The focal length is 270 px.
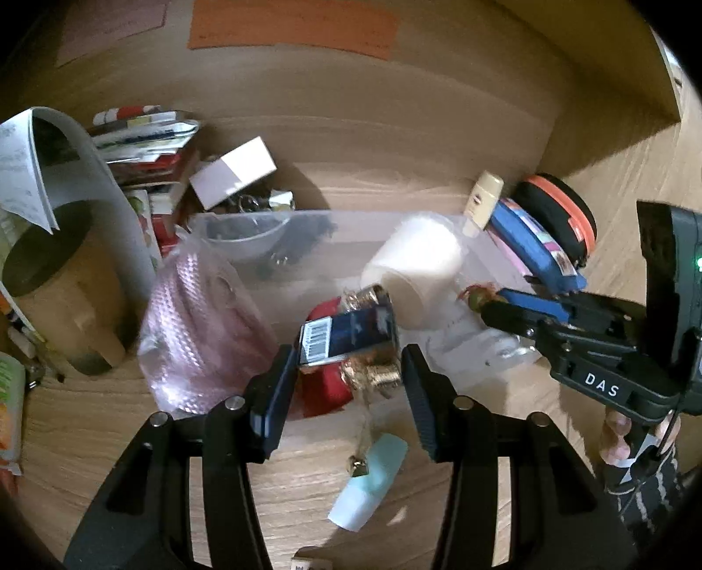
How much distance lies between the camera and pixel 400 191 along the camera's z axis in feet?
1.139

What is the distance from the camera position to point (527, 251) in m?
0.300

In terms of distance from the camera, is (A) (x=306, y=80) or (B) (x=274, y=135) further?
(B) (x=274, y=135)

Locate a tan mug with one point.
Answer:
(58, 297)

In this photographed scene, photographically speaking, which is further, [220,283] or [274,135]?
[274,135]

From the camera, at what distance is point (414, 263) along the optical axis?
0.165 meters

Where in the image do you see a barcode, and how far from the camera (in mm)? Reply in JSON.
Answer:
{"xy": [316, 340], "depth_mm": 125}

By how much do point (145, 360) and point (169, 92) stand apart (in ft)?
0.858

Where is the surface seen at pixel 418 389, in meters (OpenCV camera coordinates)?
(0.024, 0.037, 0.087)

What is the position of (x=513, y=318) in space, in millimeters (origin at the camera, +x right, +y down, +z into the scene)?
(103, 22, 149)

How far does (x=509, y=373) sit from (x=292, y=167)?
315mm

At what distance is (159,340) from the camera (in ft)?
0.247

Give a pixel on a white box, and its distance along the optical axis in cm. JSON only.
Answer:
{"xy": [235, 178], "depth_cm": 20.0}

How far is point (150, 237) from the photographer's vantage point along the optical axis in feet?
0.561

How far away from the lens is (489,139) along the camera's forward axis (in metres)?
0.314

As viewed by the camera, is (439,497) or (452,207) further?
(452,207)

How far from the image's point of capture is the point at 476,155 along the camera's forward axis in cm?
33.1

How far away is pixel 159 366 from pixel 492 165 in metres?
0.450

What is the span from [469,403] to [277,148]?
0.945ft

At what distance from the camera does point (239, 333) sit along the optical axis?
0.407 ft

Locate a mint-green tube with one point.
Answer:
[373,477]
